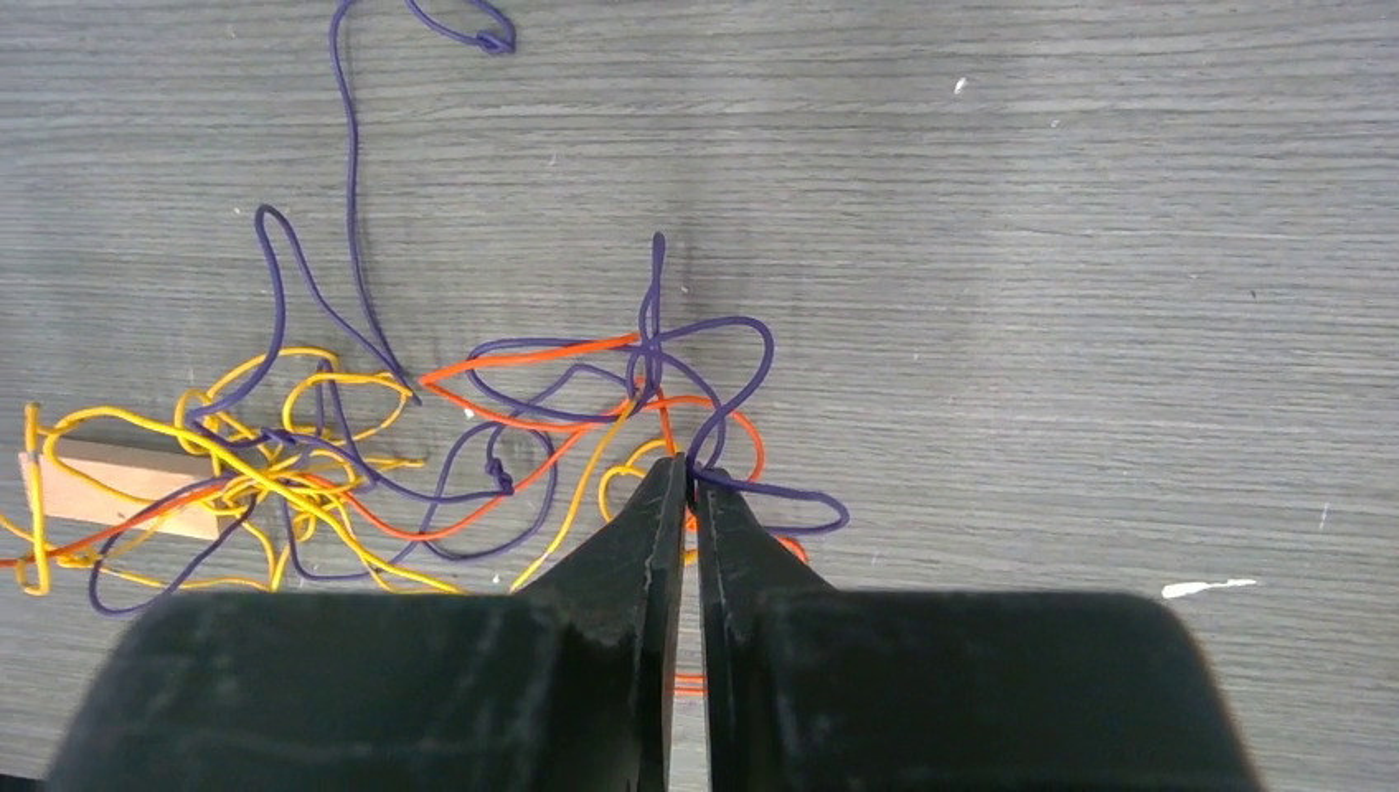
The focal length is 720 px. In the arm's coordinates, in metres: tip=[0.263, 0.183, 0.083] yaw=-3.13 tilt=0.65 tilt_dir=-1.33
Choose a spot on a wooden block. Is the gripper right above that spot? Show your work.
Wooden block: pixel (137, 471)
Spot straight below the gripper: (733, 396)
Gap right in the image: about -0.203 m
Gap up in the image: about -0.033 m
Image right, in the arm's axes = (cos(yaw), sin(yaw)) = (cos(-3.13), sin(-3.13)) = (-1.000, -0.012)
Image up, in the arm's axes = (-sin(yaw), cos(yaw)) = (0.012, -1.000)
Move = gap right * image right + gap up * image up = -0.203 * (-1.000, -0.012) + (-0.033) * (0.012, -1.000) = (0.203, 0.035) m
Goal = tip + move = (0.263, 0.183) + (0.203, 0.035) = (0.466, 0.218) m
Length of the move = sqrt(0.203^2 + 0.035^2) = 0.206 m
Lined up (within 0.02 m)? 0.206 >= 0.02, so no
